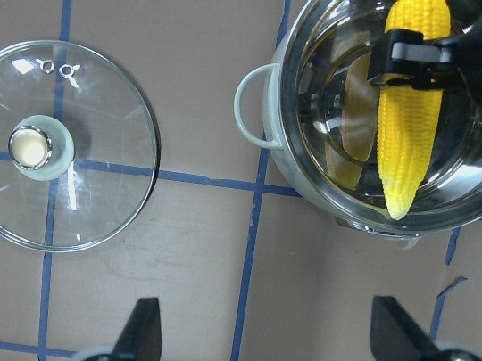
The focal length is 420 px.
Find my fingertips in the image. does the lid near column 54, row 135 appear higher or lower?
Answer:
higher
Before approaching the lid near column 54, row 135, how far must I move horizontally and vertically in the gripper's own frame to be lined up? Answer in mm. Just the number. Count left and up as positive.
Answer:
[+205, +60]
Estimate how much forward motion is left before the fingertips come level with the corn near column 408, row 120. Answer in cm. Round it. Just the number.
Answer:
19
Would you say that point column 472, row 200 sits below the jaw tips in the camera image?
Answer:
no
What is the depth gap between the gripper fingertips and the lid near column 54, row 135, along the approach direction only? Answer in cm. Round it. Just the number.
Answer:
29
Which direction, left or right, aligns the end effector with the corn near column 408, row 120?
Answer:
right
